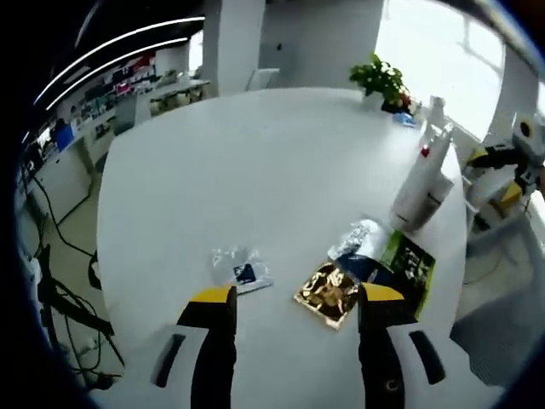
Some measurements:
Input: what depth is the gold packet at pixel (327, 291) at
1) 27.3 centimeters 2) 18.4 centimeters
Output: 2
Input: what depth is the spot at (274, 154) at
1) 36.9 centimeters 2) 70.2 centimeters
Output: 1
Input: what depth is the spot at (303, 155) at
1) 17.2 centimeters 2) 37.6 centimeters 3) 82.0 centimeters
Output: 2
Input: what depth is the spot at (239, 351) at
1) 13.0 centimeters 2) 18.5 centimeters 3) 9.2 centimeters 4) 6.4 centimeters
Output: 1
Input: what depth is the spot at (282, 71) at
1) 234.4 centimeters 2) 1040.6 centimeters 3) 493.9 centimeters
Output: 1
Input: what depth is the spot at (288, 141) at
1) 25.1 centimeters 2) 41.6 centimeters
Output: 2
